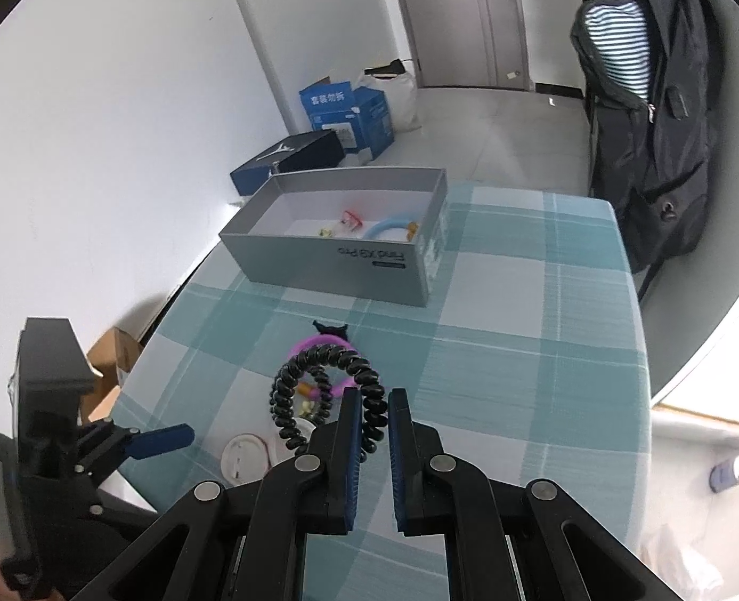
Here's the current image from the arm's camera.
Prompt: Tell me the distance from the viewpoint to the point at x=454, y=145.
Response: It's 1320 millimeters away.

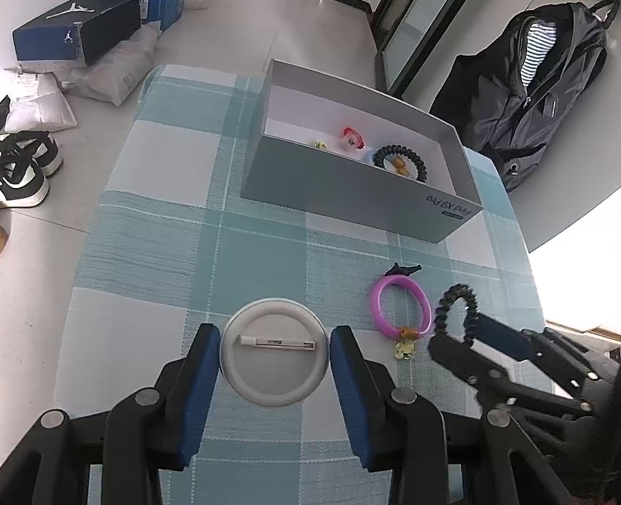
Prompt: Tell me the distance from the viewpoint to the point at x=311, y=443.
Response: It's 172 millimeters away.

